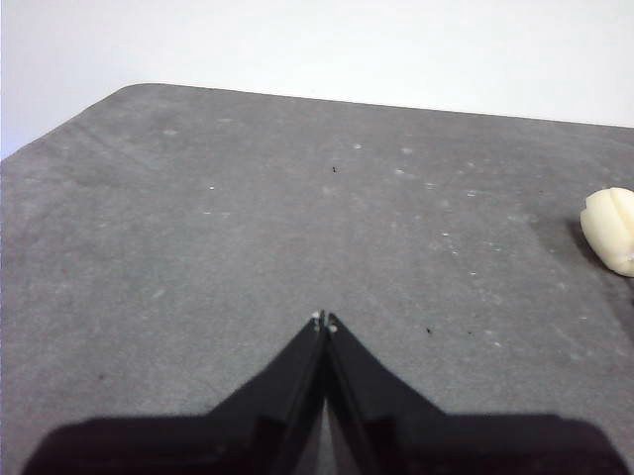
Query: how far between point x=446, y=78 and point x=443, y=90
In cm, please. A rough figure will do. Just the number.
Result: 2
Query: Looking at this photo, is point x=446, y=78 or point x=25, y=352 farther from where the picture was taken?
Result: point x=446, y=78
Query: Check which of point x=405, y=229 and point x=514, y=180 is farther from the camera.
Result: point x=514, y=180
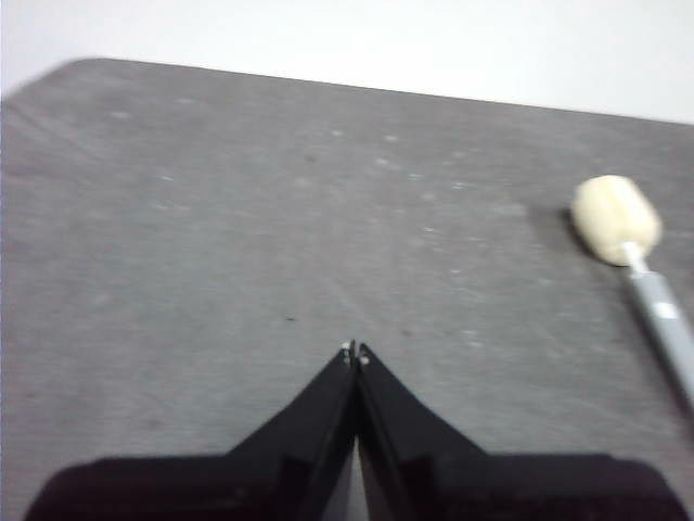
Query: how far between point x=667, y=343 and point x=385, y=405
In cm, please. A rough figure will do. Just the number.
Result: 29
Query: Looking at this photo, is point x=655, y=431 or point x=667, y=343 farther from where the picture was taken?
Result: point x=667, y=343
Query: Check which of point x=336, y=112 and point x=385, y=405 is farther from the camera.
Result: point x=336, y=112
